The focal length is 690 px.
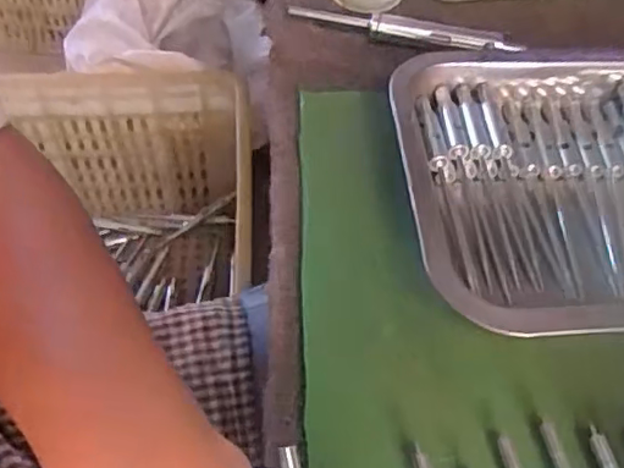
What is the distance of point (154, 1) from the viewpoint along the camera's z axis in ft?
3.66

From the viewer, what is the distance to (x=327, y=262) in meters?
0.35

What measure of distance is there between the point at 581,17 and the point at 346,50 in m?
0.19

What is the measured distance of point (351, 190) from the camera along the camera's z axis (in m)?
0.37

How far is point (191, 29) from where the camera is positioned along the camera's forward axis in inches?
44.08

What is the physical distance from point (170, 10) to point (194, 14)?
0.148 ft

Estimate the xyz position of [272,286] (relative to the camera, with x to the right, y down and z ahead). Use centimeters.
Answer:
(-2.0, 2.7, 35.5)

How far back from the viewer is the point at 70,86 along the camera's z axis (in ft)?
2.85

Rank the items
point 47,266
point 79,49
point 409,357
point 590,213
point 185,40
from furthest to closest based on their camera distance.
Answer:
point 185,40 > point 79,49 > point 590,213 > point 409,357 > point 47,266

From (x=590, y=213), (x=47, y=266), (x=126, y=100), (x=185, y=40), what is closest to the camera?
(x=47, y=266)

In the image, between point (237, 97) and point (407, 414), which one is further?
point (237, 97)

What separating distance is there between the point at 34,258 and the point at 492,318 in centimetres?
19.6

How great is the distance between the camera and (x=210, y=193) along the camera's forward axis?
1056 mm

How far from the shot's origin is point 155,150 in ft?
3.20

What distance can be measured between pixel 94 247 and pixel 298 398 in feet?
0.38

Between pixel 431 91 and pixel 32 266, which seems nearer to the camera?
pixel 32 266

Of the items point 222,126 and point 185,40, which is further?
point 185,40

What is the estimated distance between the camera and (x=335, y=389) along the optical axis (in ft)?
1.04

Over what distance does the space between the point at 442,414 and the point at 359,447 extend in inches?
1.55

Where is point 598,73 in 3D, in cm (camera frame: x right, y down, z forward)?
(17.9, -10.0, 43.5)

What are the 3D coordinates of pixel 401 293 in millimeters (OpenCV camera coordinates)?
(43, 29, 338)

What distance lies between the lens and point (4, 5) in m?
1.30

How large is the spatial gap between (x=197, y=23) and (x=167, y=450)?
0.98 m
